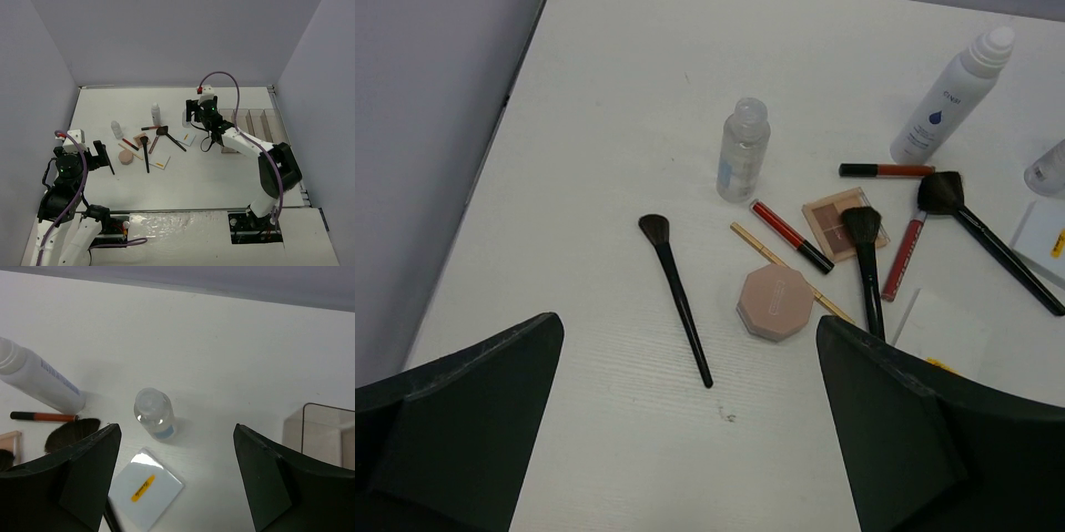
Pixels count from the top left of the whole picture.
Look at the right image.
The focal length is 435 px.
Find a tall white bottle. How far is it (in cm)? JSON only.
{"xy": [949, 98], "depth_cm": 37.9}
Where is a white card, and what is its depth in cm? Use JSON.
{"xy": [943, 333], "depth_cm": 40.2}
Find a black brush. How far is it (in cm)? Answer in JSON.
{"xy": [677, 299], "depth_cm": 39.8}
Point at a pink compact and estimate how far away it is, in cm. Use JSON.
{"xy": [775, 301], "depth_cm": 38.0}
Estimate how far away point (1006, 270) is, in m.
0.430
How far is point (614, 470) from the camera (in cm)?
35.3
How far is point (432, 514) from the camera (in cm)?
8.0
